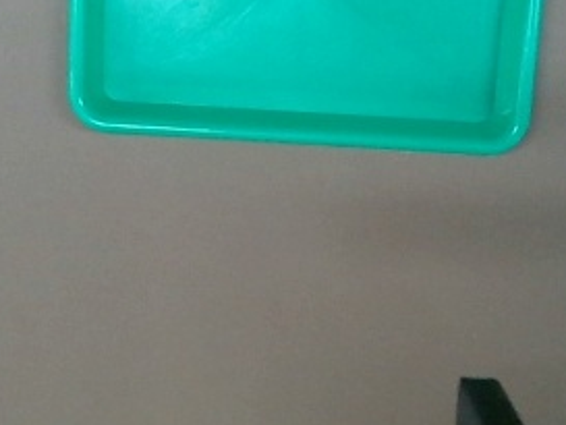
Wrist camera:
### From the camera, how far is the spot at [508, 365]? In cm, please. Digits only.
66.3

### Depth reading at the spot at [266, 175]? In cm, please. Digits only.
61.9

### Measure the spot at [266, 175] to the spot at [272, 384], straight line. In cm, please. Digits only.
17.4

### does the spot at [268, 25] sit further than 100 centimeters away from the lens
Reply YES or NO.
NO

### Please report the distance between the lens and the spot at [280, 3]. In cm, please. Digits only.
58.2

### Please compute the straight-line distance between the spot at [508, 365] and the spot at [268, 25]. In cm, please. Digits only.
33.2

